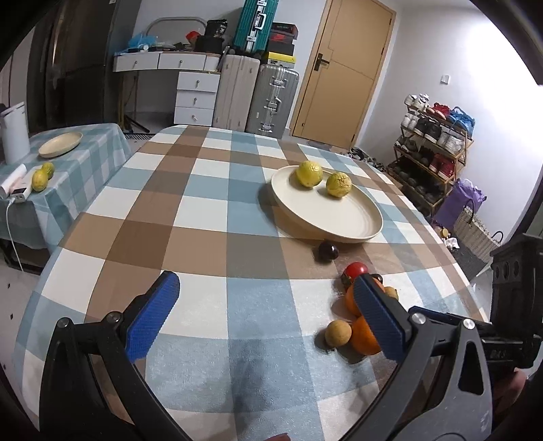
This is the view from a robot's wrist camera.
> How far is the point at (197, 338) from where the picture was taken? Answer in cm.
16.2 centimetres
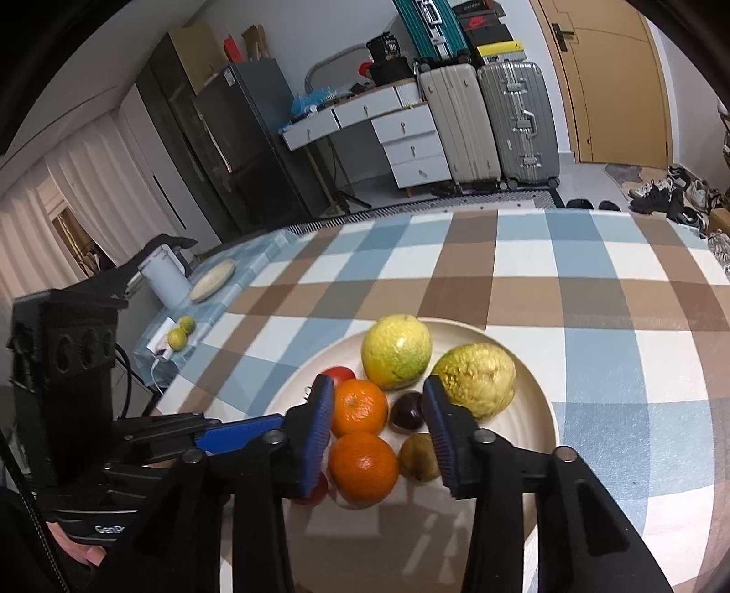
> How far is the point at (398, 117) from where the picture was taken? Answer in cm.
146.3 centimetres
